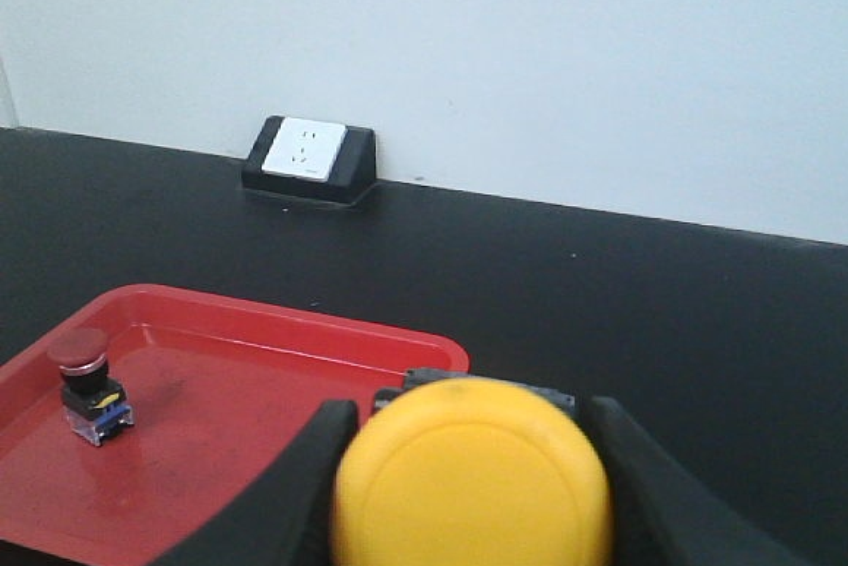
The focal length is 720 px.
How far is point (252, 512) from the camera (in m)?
0.08
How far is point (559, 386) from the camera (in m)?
0.60
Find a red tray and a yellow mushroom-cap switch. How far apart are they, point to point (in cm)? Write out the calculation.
Red tray: at (222, 376), depth ≈ 59.2 cm
Yellow mushroom-cap switch: at (472, 521), depth ≈ 9.4 cm
Gap in the image plane ≈ 20.4 cm
Depth gap = 59.2 − 9.4 = 49.8 cm
Straight-line distance = √(gap in the image plane² + depth gap²) = √(20.4² + 49.8²) = 53.8 cm
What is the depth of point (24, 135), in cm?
105.8
